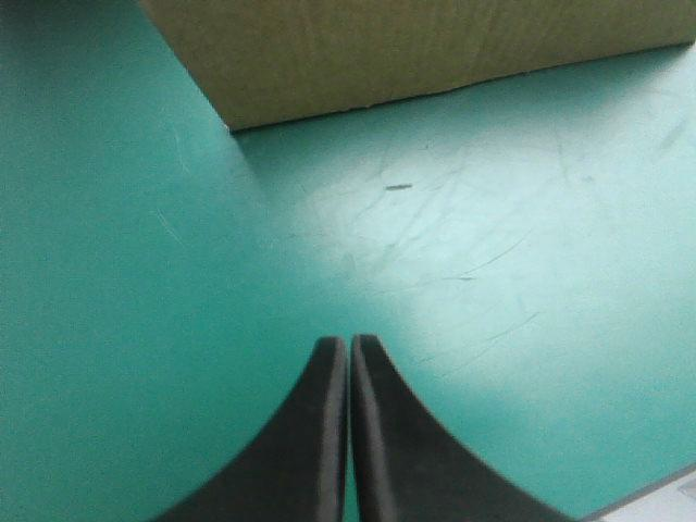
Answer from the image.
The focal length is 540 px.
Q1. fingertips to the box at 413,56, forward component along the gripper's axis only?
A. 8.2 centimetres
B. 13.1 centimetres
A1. A. 8.2 centimetres

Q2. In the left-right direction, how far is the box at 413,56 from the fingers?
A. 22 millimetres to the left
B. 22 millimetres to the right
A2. B. 22 millimetres to the right

